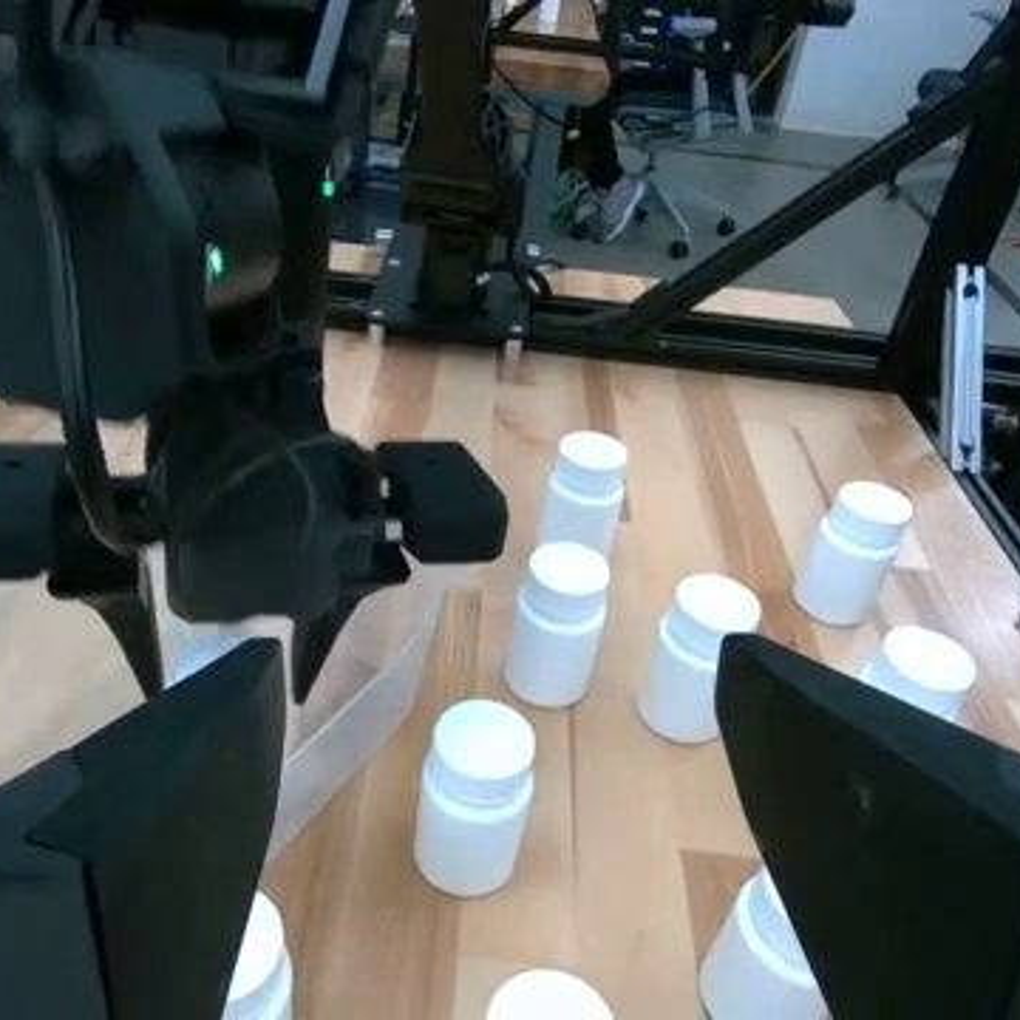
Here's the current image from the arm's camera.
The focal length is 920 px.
If the image were flipped top-to-bottom, would the bottle @ (483,755) lie to the left or right of the cap @ (871,511)?
=> Left
After a horizontal flip of the image, would the bottle @ (483,755) sit on the left side of the cap @ (871,511)?
=> No
